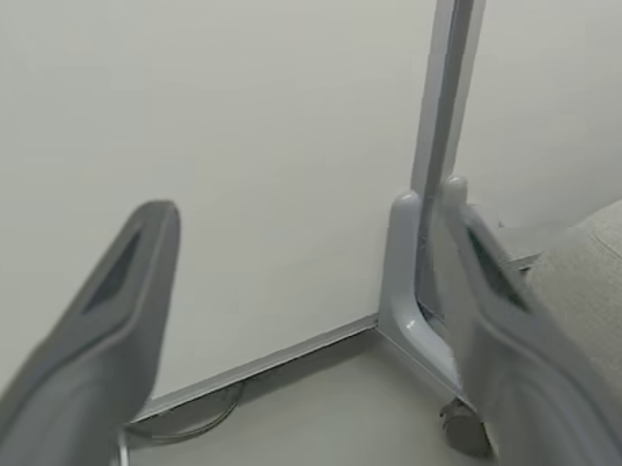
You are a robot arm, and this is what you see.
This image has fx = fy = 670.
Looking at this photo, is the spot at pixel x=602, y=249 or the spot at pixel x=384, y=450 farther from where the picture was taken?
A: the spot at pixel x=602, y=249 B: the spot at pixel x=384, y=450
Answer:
B: the spot at pixel x=384, y=450
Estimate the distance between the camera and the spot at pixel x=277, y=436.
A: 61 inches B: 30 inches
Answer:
B: 30 inches
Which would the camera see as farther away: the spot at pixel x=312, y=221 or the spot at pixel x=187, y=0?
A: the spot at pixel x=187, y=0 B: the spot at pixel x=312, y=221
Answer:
B: the spot at pixel x=312, y=221
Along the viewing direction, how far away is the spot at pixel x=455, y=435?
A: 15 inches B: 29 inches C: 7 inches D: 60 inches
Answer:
B: 29 inches
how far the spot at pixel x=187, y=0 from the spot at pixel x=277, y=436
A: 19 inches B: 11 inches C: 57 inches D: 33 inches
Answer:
A: 19 inches
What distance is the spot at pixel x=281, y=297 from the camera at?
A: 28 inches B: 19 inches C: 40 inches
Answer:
A: 28 inches
